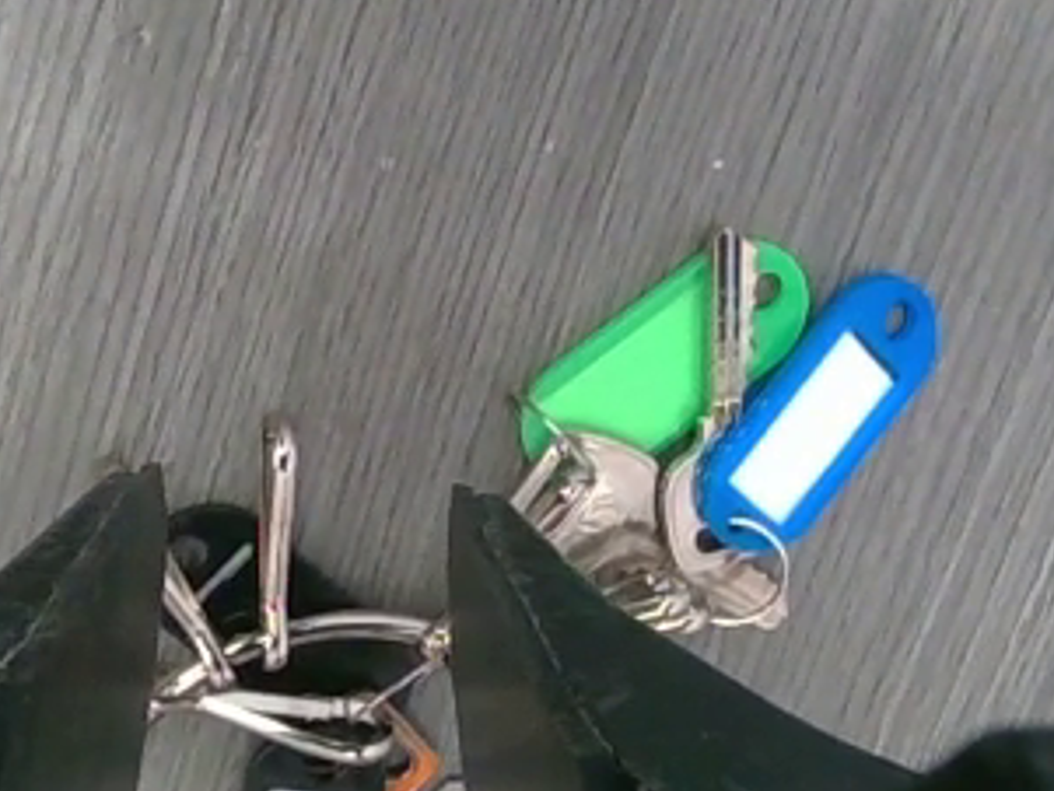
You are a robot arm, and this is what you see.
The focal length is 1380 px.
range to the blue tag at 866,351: 21 cm
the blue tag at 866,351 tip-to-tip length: 5 cm
